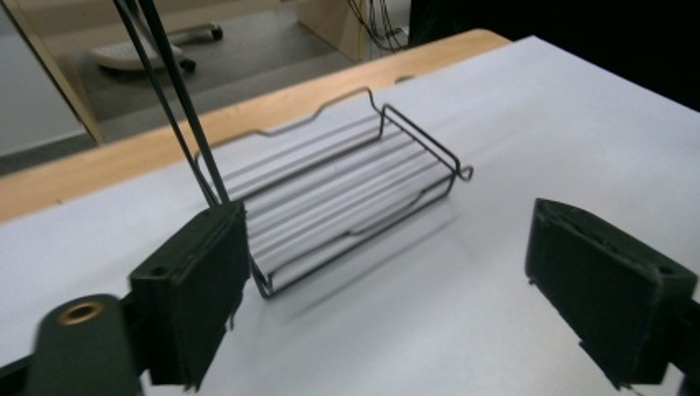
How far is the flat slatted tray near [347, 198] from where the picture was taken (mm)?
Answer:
344 millimetres
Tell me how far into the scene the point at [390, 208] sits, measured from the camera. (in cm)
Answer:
33.7 centimetres
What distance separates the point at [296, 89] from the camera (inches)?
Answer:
19.7 inches
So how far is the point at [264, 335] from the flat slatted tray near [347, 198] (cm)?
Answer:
14.4 centimetres
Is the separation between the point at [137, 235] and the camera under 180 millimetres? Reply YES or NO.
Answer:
NO
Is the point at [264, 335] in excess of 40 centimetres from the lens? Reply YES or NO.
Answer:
NO
